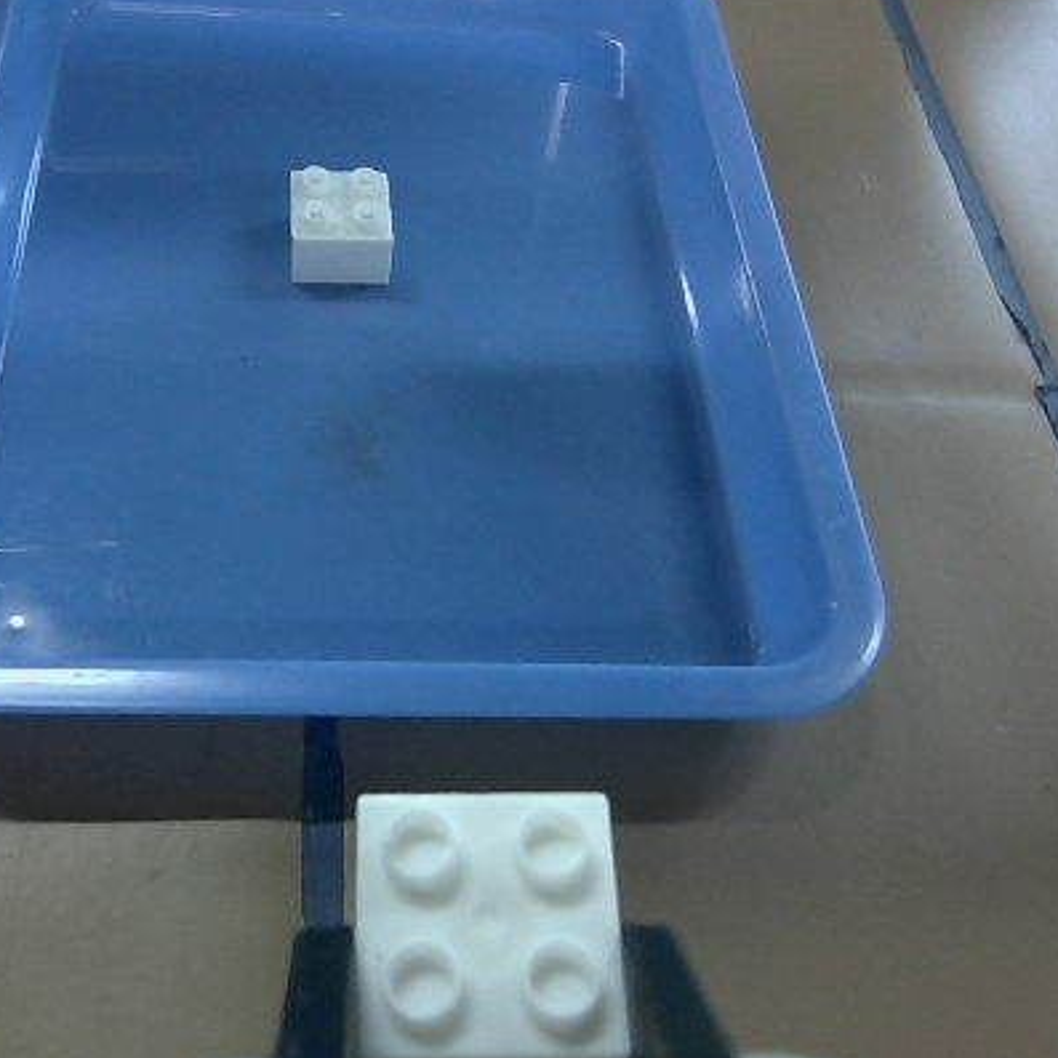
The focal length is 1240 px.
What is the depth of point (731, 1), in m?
0.518
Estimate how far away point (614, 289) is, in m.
0.417
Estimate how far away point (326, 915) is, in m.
0.295
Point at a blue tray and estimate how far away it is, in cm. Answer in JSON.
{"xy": [534, 478], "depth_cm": 37.1}
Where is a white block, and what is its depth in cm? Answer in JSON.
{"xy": [486, 907], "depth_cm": 14.8}
